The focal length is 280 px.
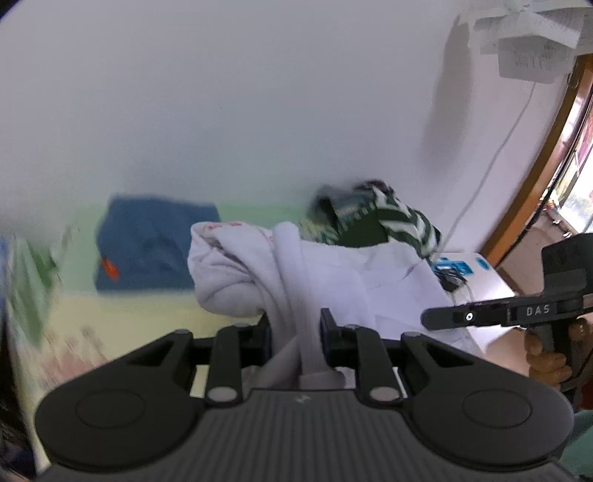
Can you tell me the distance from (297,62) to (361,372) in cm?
53.2

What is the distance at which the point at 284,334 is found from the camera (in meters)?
0.126

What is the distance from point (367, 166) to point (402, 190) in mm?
176

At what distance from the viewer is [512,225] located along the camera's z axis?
3.980 ft

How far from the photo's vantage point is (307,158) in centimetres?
59.6

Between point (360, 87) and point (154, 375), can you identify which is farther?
point (360, 87)

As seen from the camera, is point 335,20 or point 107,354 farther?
point 335,20

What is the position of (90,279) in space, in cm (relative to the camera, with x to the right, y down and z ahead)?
(-33.9, 5.2, 33.5)

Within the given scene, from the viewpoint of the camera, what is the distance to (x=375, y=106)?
563mm

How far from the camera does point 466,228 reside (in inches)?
44.03

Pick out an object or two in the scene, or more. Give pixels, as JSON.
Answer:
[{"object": "white fan", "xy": [526, 22]}, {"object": "white cord", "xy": [493, 156]}]

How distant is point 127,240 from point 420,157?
744 mm

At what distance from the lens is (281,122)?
51.6 centimetres

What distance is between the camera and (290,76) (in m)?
0.454

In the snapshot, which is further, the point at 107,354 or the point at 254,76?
the point at 254,76

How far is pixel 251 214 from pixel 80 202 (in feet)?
1.272

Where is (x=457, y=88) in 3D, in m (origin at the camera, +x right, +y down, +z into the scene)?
(0.423, -0.439, 0.593)

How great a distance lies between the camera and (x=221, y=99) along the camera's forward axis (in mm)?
437
